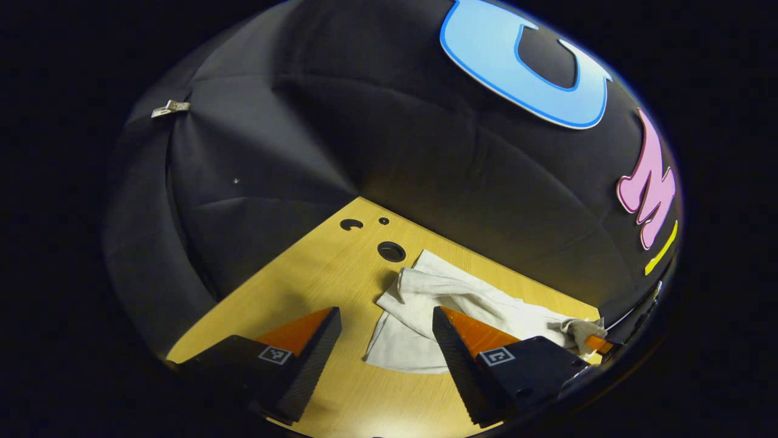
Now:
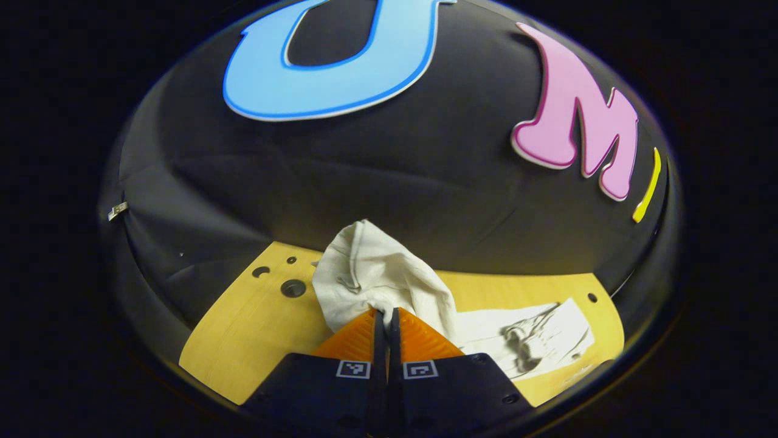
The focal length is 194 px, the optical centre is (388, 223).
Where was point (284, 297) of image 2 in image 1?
[383, 259]
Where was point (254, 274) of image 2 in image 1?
[342, 225]
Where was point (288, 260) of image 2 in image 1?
[380, 220]
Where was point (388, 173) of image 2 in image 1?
[548, 175]
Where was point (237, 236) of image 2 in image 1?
[324, 180]
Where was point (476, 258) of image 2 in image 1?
[548, 262]
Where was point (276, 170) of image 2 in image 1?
[454, 128]
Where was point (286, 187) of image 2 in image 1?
[450, 148]
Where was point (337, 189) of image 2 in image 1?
[502, 169]
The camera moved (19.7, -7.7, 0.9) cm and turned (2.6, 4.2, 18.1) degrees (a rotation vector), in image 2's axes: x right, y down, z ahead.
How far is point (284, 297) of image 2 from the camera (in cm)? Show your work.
In image 1: (383, 259)
Lens distortion: too large to triangulate
Estimated depth ≈ 31.9 cm
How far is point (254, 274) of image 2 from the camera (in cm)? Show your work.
In image 1: (342, 225)
Lens distortion: too large to triangulate
Estimated depth ≈ 35.4 cm
